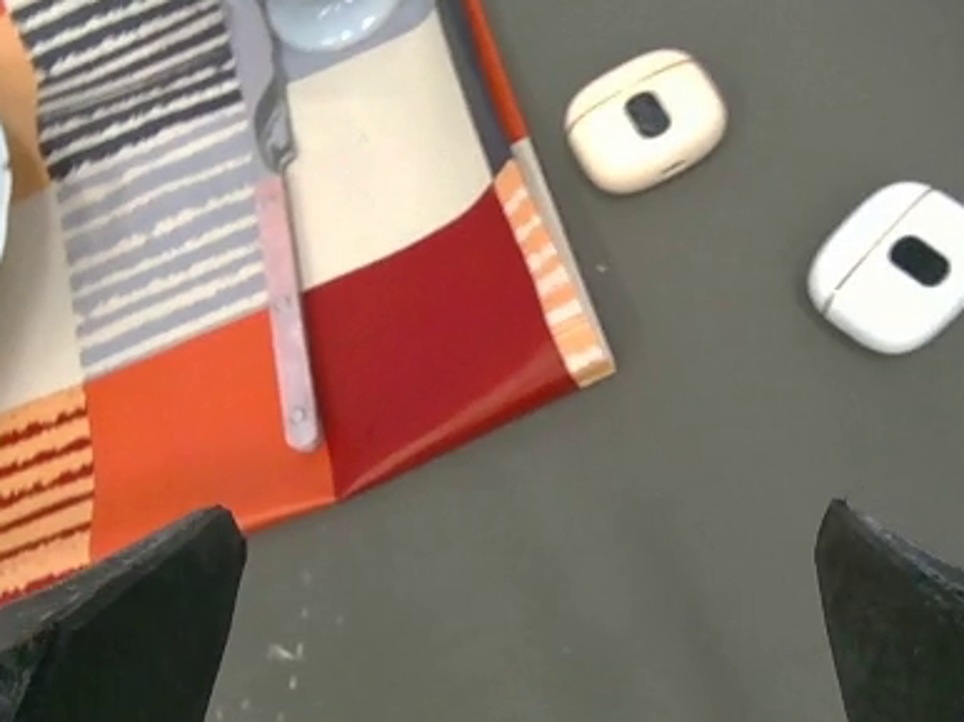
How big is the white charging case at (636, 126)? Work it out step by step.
Real size ~ 5.4 cm
Edge pixels: (577, 159), (713, 85)
Size in pixels = sqrt((713 - 577)**2 + (159 - 85)**2) = 155 px
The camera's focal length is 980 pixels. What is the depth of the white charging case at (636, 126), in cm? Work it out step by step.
Depth = focal length * real size / size in pixels = 980 * 5.4 / 155 = 34.1 cm
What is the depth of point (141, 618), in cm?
11.3
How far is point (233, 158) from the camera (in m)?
0.399
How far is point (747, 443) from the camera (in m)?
0.315
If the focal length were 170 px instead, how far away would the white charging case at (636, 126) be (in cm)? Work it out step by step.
Depth = focal length * real size / size in pixels = 170 * 5.4 / 155 = 5.9 cm
